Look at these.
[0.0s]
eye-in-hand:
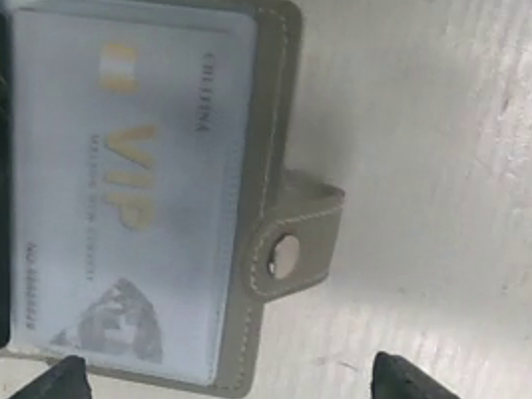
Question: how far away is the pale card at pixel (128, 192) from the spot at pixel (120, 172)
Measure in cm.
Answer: About 0.5 cm.

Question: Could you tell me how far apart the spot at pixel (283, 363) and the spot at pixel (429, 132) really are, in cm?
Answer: About 7.2 cm.

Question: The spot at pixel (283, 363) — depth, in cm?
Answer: About 20.9 cm.

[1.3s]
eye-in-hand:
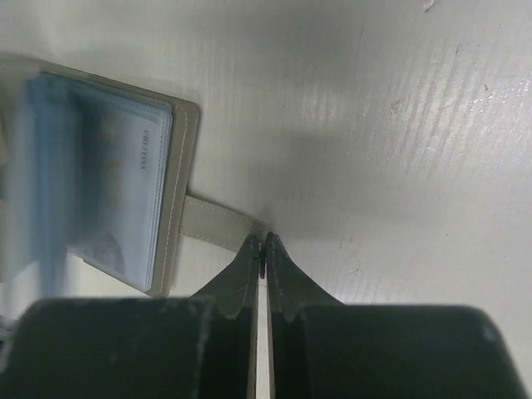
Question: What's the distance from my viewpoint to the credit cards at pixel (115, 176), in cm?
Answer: About 15.3 cm.

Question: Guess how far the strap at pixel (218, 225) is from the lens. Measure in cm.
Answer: About 15.9 cm.

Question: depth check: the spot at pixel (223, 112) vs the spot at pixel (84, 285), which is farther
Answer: The spot at pixel (84, 285).

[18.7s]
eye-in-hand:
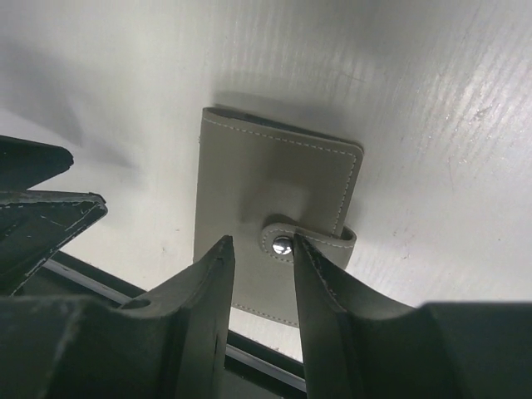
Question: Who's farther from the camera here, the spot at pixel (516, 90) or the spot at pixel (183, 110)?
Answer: The spot at pixel (183, 110).

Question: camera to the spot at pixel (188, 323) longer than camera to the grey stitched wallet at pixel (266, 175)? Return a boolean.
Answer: False

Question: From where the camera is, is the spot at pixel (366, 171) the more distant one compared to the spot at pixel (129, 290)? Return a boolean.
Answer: False

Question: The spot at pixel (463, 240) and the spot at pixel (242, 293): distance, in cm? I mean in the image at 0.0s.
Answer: About 5.8 cm.

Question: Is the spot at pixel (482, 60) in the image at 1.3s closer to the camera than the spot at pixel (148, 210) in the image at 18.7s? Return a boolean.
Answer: True

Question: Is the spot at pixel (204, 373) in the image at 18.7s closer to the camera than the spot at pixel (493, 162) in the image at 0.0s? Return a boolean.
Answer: True

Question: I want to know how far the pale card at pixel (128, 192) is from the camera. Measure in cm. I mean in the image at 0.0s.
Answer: About 18.8 cm.

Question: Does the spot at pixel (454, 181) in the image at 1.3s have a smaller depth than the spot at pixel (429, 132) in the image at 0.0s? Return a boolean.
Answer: True

